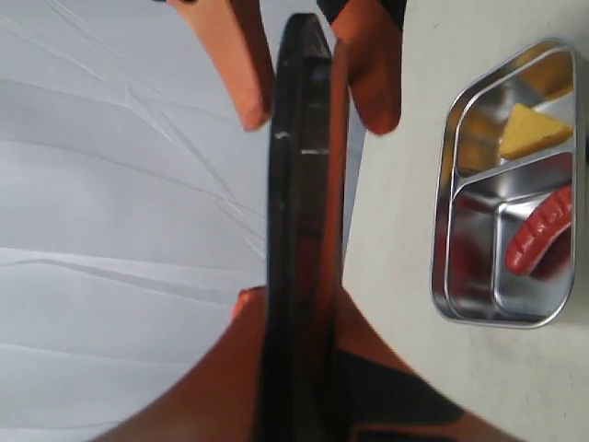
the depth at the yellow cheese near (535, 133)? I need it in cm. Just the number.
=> 38.4
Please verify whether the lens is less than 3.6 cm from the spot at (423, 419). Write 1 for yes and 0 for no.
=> 0
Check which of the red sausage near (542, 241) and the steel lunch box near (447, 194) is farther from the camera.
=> steel lunch box
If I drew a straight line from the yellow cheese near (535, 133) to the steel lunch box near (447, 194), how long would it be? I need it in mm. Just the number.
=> 97
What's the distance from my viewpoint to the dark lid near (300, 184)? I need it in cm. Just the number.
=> 7.8
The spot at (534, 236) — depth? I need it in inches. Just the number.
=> 14.6
